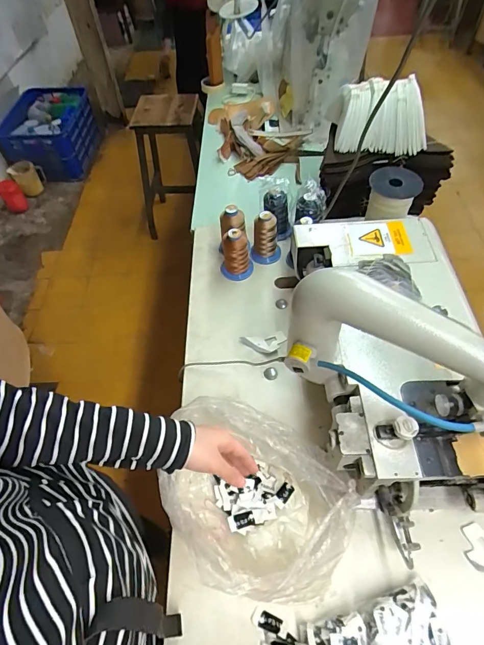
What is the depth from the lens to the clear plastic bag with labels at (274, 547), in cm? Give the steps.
Edge pixels: (253, 408), (253, 599)
Actual size parallel to the image plane ≈ 27.2 cm
Size in the image = 599 - 408 = 191 px
Focal length ≈ 390 px
Depth = focal length * actual size / size in the image = 390 * 27.2 / 191 = 55.5 cm
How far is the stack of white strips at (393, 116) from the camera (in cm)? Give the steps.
Edge pixels: (337, 124), (425, 124)
Actual size parallel to the image plane ≈ 18.8 cm
Size in the image = 425 - 337 = 88 px
Depth = focal length * actual size / size in the image = 390 * 18.8 / 88 = 83.3 cm
